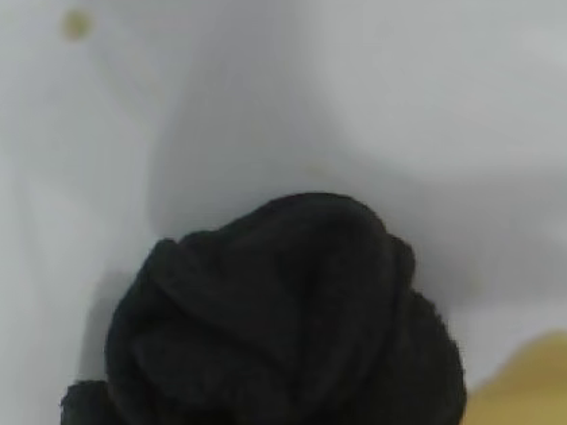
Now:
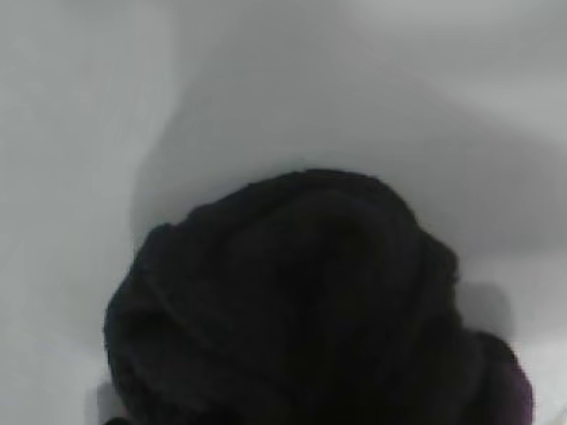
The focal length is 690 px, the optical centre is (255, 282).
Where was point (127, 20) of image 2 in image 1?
[87, 288]
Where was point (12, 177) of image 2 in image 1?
[15, 406]
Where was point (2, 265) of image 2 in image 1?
out of view
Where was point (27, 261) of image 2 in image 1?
out of view
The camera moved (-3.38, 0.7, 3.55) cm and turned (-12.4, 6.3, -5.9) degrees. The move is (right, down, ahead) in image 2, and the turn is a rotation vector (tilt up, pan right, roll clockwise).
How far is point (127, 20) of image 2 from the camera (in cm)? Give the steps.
In image 1: (87, 288)
Lens distortion: small
With the camera's turn undone = (87, 288) rotated by (12.4, -6.3, 5.9) degrees = (7, 112)
Parallax in x = 7 - 127 = -120 px
Pixels from centre = 7 - 255 = -248 px
Depth = (focal length · move right - pixels from centre · move ahead) / parallax = (690 · (-3.38) - (-248) · 3.55) / (-120) = (-2332.2 - (-880.4)) / (-120) = -1451.8 / (-120) = 12.1 cm
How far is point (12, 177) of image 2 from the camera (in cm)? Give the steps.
In image 1: (15, 406)
Lens distortion: small
With the camera's turn undone = (15, 406) rotated by (12.4, -6.3, 5.9) degrees = (-75, 228)
Parallax in x = -75 - 12 = -87 px
Pixels from centre = -75 - 255 = -330 px
Depth = (focal length · move right - pixels from centre · move ahead) / parallax = (690 · (-3.38) - (-330) · 3.55) / (-87) = (-2332.2 - (-1171.5)) / (-87) = -1160.7 / (-87) = 13.3 cm
